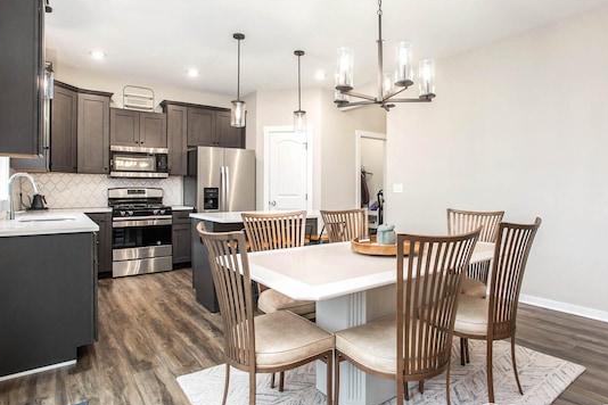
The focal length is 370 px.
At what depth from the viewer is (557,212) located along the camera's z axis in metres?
3.27

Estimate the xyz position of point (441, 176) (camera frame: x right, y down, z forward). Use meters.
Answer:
(1.61, -0.30, 4.23)

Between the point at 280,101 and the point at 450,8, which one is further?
the point at 280,101

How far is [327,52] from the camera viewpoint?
423 centimetres

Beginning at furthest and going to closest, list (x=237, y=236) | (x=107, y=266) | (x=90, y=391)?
(x=107, y=266) → (x=90, y=391) → (x=237, y=236)

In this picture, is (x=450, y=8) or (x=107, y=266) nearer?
(x=450, y=8)

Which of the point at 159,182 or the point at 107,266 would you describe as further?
the point at 159,182

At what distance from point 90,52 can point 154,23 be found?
134 cm

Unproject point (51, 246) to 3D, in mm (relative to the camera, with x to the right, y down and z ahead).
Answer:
(-1555, 271, 2405)

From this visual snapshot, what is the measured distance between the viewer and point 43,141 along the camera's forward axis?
2665mm

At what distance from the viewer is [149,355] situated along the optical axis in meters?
2.59

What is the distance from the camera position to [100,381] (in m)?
2.26

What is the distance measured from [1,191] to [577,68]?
5.10 m

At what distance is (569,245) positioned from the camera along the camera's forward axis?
320cm

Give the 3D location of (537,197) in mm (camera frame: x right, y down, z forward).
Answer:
(2244, -49, 3398)

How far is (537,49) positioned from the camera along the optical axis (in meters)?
3.36

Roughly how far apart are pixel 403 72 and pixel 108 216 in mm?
4161

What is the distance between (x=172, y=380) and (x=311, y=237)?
1883 millimetres

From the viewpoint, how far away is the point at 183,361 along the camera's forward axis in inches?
98.3

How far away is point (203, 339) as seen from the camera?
112 inches

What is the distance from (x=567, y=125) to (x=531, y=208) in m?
0.82

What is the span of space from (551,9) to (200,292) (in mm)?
4076

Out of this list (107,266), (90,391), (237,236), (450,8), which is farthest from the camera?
(107,266)
